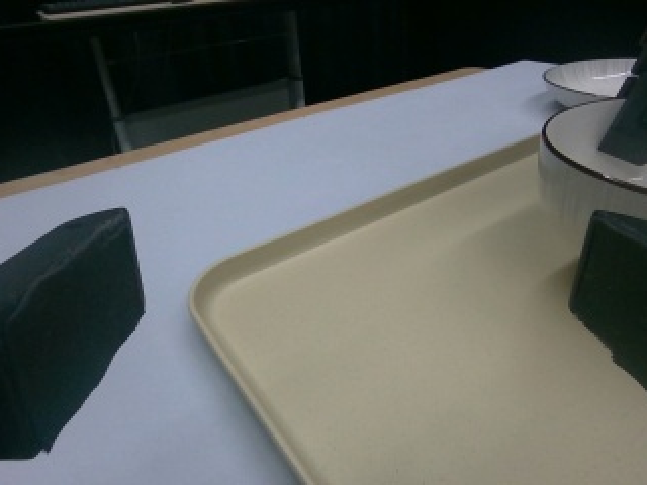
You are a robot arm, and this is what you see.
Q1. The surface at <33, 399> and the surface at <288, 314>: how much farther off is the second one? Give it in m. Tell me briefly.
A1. The depth of the surface at <288, 314> exceeds that of the surface at <33, 399> by 0.152 m.

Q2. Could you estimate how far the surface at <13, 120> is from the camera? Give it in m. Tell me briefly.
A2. The surface at <13, 120> appears at a camera distance of 1.432 m.

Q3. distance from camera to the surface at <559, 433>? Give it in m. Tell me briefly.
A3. In camera coordinates, the surface at <559, 433> has a depth of 0.150 m.

